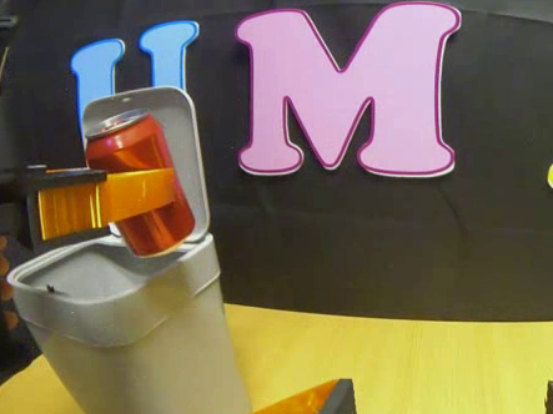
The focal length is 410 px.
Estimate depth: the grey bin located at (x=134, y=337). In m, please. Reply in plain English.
The grey bin located at (x=134, y=337) appears at a camera distance of 0.319 metres.
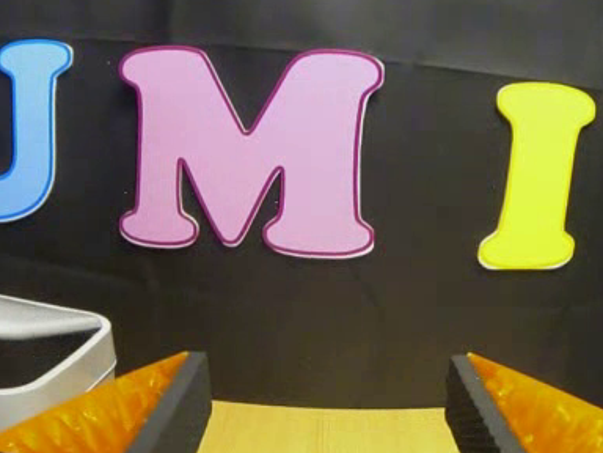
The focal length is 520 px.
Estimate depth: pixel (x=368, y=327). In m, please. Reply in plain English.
Pixel (x=368, y=327) appears at a camera distance of 0.716 metres.
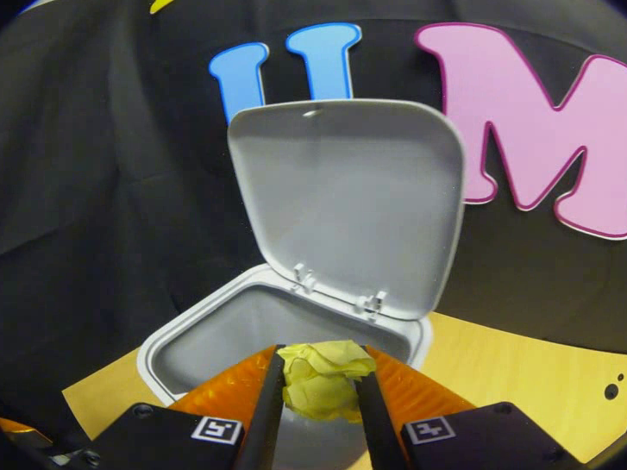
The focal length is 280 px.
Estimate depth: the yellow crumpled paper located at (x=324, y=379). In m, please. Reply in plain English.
The yellow crumpled paper located at (x=324, y=379) appears at a camera distance of 0.111 metres.
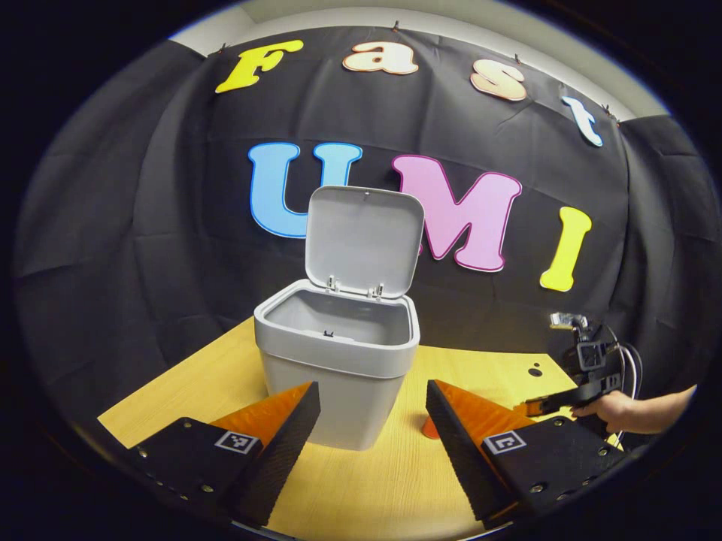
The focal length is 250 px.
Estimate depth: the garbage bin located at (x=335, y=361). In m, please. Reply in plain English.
The garbage bin located at (x=335, y=361) appears at a camera distance of 0.248 metres.
